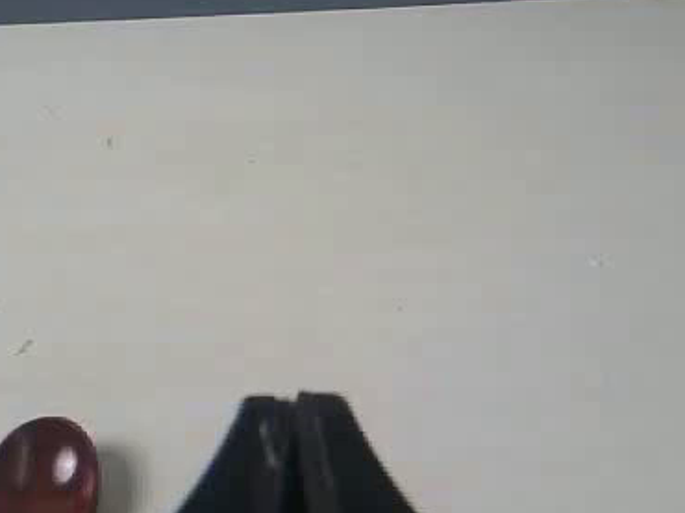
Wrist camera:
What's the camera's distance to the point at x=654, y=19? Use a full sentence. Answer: The depth at the point at x=654, y=19 is 636 mm.
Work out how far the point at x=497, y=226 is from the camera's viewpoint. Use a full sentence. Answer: The distance from the camera to the point at x=497, y=226 is 447 mm.
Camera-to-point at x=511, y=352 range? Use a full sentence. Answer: As far as I can tell, the point at x=511, y=352 is 379 mm from the camera.
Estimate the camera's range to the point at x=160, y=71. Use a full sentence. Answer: The point at x=160, y=71 has a depth from the camera of 582 mm.
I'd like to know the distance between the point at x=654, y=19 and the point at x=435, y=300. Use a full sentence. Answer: The distance separating the point at x=654, y=19 and the point at x=435, y=300 is roughly 342 mm.
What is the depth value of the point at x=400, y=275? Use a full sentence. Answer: The depth of the point at x=400, y=275 is 418 mm.
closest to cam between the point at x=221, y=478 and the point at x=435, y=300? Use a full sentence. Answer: Comparing the point at x=221, y=478 with the point at x=435, y=300, the nearer to the camera is the point at x=221, y=478.
